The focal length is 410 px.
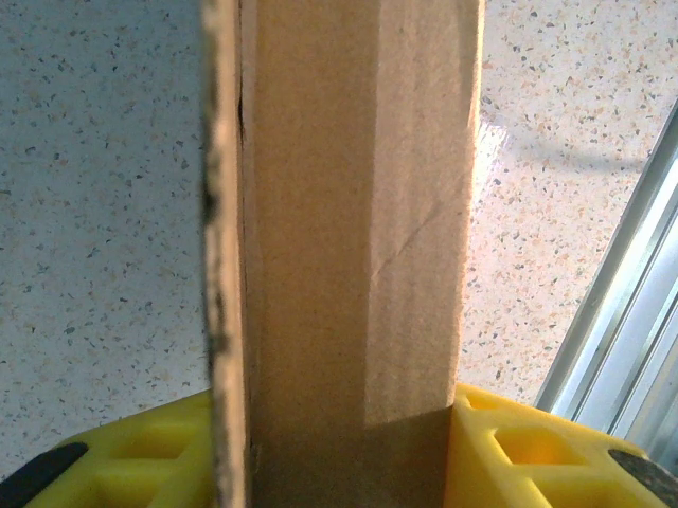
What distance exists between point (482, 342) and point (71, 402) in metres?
0.217

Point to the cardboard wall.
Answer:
(350,243)

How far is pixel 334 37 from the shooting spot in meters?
0.062

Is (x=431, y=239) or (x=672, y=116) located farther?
(x=672, y=116)

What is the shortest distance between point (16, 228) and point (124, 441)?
0.165m

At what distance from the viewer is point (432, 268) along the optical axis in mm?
68

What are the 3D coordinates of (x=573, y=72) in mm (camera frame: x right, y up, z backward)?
(121, 93, -210)

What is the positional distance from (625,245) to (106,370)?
288 millimetres

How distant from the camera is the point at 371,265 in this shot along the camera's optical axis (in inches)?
2.62

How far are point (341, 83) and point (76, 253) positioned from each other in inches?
7.05

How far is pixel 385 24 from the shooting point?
62 mm

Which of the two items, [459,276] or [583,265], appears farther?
[583,265]

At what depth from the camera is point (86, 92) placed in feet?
0.585

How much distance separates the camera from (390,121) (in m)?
0.064

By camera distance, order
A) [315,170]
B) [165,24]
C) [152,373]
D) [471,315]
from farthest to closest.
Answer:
[471,315], [152,373], [165,24], [315,170]

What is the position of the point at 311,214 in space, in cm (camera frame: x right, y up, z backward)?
(-0.4, 0.6, -6.5)

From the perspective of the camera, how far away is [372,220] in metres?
0.065

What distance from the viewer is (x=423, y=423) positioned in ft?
0.239
